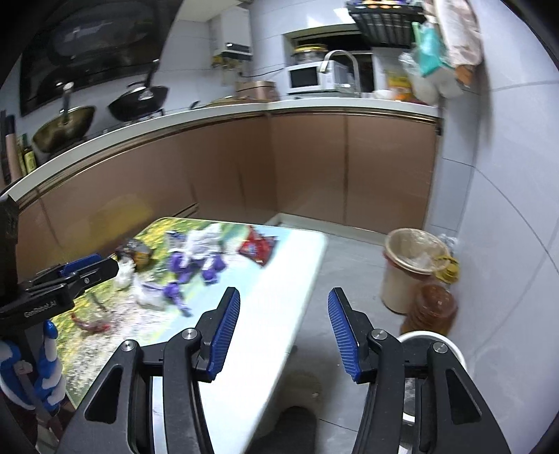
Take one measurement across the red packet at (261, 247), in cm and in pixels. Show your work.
Physical size ≈ 6.4 cm
Endpoints: (245, 240), (272, 253)
Size in the image = √((272 - 245)² + (253 - 240)²) = 30 px
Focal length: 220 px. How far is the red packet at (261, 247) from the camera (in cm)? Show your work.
Distance from the camera = focal length × physical size / size in the image = 220 × 6.4 / 30 = 46.9 cm
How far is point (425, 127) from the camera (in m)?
0.717
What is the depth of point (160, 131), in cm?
60.2
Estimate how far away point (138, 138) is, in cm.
53.8
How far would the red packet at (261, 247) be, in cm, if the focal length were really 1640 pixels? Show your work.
Distance from the camera = focal length × physical size / size in the image = 1640 × 6.4 / 30 = 349.9 cm
